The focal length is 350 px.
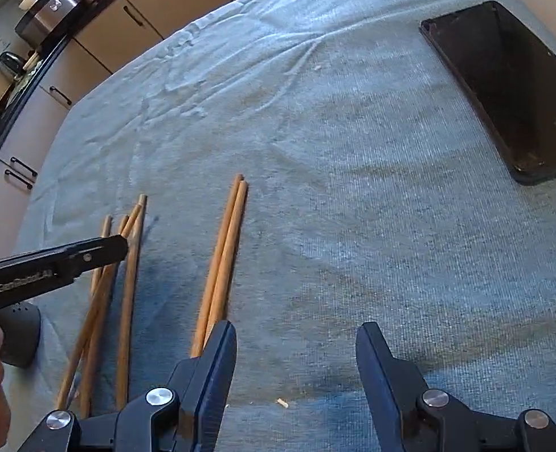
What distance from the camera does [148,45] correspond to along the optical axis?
4.600 feet

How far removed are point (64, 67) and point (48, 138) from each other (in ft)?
1.260

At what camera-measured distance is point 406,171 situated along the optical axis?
18.5cm

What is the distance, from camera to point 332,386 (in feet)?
0.499

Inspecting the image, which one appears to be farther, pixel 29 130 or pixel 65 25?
pixel 65 25

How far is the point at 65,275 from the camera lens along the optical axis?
0.526 ft

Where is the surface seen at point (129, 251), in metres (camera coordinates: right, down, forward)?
(-0.120, 0.019, 0.263)

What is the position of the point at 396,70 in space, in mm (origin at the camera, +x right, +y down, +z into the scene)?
(84, -113, 224)

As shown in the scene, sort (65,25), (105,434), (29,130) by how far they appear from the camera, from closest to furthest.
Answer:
(105,434) < (29,130) < (65,25)

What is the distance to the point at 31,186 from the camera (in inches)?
40.88

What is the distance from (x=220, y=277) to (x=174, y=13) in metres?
1.490

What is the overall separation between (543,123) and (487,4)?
5.35 inches

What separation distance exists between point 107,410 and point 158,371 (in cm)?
6.3

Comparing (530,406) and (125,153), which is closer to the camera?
(530,406)

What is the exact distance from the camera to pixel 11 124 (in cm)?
98.2

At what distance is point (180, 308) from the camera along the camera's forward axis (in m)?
0.218

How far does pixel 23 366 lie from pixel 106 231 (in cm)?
18.9

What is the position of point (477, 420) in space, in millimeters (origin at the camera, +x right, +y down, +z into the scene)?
(49, 48, 67)

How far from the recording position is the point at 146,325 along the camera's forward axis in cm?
22.6

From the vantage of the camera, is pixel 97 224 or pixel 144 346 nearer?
pixel 144 346

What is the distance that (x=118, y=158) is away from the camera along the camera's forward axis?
0.358m

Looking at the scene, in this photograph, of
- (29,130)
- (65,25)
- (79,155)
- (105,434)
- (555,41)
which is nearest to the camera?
(105,434)
